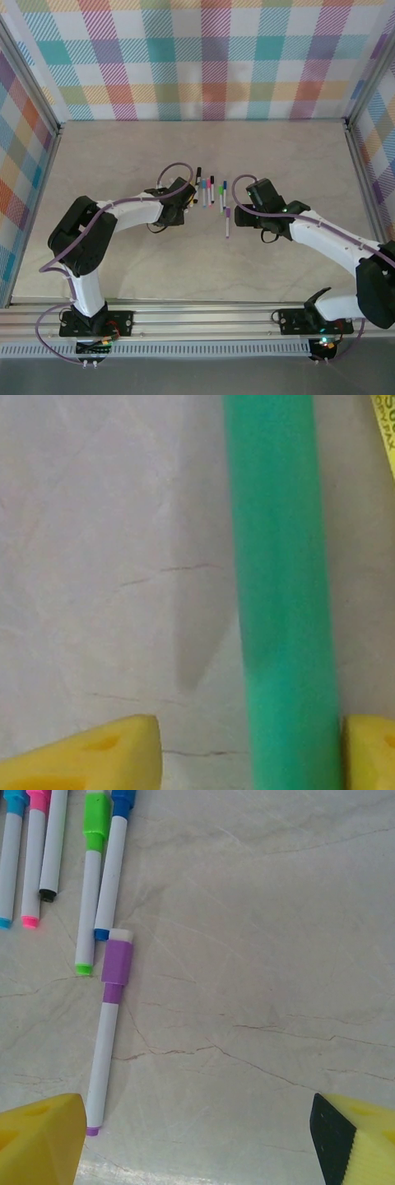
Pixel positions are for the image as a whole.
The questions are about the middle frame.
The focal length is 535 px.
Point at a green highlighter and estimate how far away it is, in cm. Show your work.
Pixel: (281, 554)
Opposite edges: (234, 544), (325, 537)
Span in pixels = sqrt((325 - 234)**2 + (544 - 537)**2) = 91 px
Physical span ~ 1.5 cm
Depth = focal length * physical span / span in pixels = 535 * 1.5 / 91 = 8.8 cm
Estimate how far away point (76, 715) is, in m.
0.10
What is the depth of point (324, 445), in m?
0.09
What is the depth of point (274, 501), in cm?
8.2
